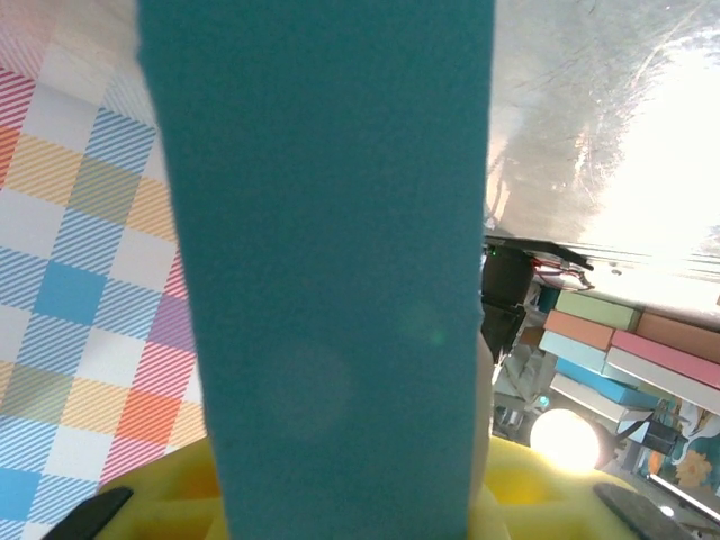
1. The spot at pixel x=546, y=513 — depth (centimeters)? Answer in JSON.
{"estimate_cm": 5.8}
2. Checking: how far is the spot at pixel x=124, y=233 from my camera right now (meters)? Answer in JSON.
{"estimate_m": 0.714}
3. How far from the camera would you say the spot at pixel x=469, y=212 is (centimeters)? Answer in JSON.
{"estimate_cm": 4.9}
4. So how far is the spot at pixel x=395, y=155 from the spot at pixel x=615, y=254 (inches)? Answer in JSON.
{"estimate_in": 16.2}
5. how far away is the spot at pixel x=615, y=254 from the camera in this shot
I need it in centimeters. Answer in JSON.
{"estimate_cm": 39.1}
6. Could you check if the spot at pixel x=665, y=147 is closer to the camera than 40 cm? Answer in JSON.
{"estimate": true}
